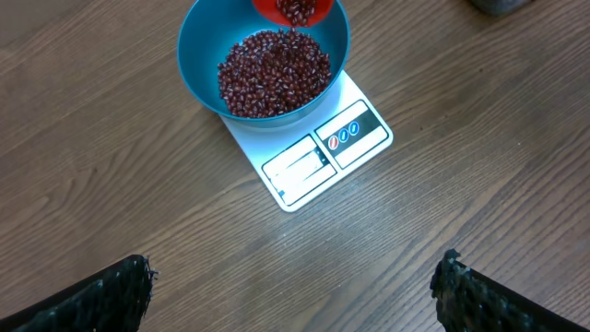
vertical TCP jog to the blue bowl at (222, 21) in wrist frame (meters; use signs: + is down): -0.071
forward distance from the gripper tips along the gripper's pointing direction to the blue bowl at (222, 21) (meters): 0.301
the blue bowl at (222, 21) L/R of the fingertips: left
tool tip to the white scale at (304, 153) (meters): 0.252
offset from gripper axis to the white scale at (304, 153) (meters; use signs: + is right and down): (0.010, 0.065)
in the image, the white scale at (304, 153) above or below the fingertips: above
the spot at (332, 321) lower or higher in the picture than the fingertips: lower
